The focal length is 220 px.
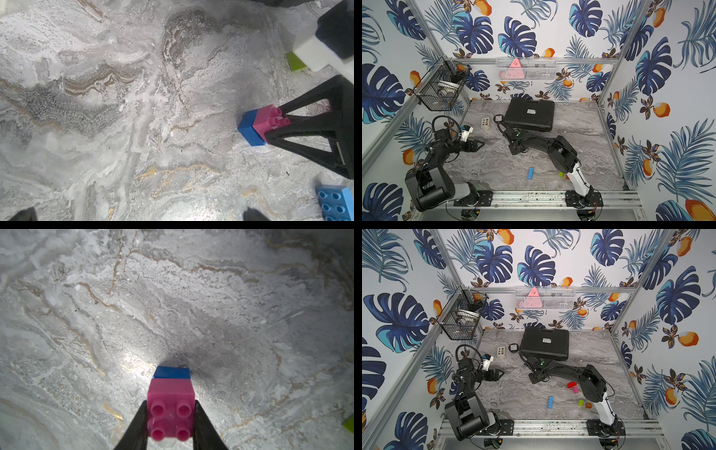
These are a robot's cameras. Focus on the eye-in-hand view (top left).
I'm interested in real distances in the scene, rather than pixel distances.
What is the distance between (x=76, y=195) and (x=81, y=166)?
0.89 inches

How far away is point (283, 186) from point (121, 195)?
229 millimetres

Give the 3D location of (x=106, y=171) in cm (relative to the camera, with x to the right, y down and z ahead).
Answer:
(-6.6, 5.2, 19.5)

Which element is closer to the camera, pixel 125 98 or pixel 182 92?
pixel 125 98

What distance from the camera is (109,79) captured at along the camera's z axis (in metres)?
0.213

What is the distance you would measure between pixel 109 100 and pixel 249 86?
207 mm

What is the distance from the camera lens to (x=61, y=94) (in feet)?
0.604

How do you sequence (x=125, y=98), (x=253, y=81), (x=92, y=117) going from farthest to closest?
(x=253, y=81) > (x=125, y=98) > (x=92, y=117)

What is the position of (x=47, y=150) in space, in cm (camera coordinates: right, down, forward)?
(-10.9, 3.1, 17.0)

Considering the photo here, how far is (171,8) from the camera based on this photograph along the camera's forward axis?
0.914ft

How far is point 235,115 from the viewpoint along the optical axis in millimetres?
303

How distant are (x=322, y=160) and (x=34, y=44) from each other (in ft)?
1.006

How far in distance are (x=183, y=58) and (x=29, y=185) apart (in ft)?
0.671

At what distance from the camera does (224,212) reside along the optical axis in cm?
26.3

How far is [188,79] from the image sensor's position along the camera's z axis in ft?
0.887

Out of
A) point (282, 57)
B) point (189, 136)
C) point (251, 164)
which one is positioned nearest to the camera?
point (189, 136)

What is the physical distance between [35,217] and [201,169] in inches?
7.45

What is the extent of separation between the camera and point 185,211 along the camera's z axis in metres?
0.235

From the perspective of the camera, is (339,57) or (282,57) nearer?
(339,57)

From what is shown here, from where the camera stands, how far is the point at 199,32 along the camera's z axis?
298 mm

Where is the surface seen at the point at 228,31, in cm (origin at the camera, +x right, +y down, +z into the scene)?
(7.2, -10.9, 33.2)

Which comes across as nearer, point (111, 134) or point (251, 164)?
point (111, 134)

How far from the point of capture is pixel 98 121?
199 millimetres
